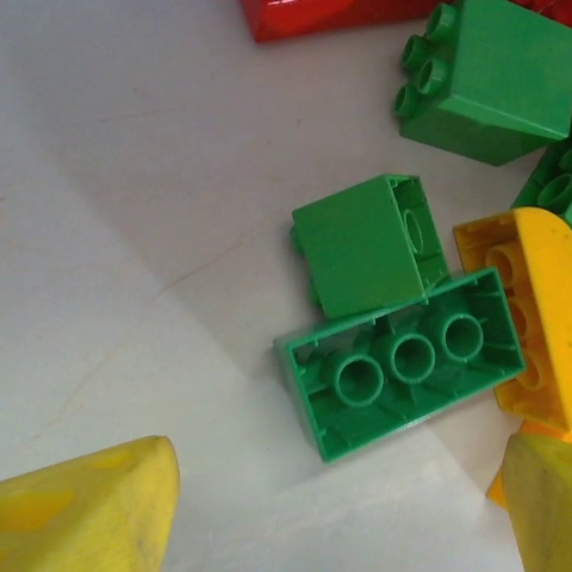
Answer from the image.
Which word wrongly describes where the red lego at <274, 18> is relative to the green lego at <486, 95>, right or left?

right

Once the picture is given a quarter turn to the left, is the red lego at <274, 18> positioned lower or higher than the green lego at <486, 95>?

lower

